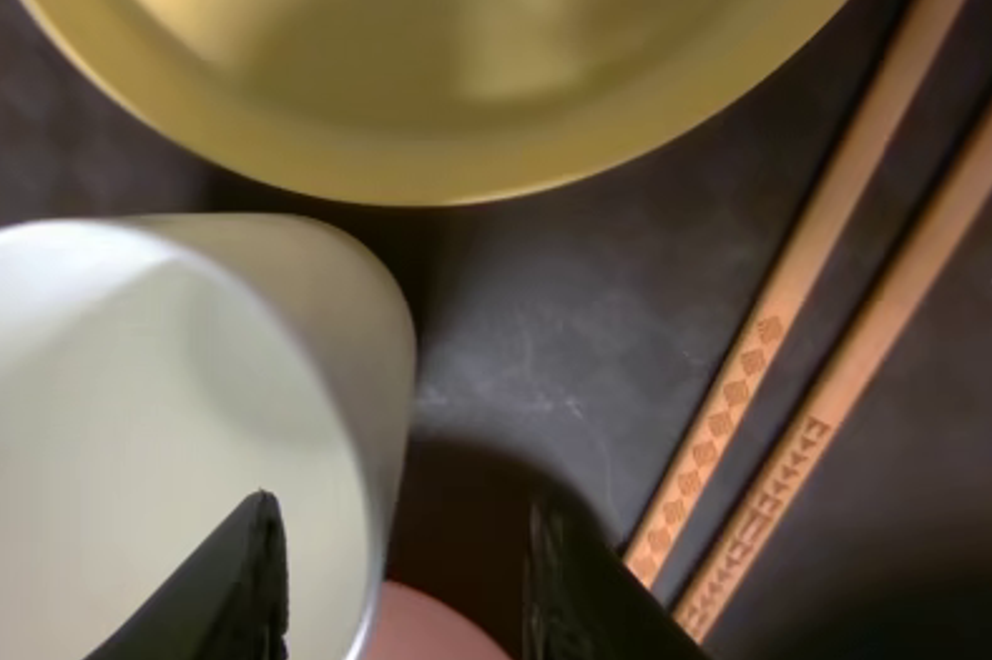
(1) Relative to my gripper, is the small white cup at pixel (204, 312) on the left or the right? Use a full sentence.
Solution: Compared with the jaws, the small white cup at pixel (204, 312) is off to the left.
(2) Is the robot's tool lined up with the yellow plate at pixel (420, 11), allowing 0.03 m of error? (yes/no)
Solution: No.
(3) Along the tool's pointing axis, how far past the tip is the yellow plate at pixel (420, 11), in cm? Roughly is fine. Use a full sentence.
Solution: Counting only the direction the gripper points, the yellow plate at pixel (420, 11) is ahead of the jaw tips by 10 cm.
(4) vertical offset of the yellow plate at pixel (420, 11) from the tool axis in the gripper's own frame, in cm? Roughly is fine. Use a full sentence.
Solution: The gripper's vertical error to the yellow plate at pixel (420, 11), expressed in its own frame, is 5 cm up.
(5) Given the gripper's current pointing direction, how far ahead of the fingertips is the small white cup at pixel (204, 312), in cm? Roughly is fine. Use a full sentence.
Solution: To be level with the small white cup at pixel (204, 312), the gripper must still advance 9 cm.
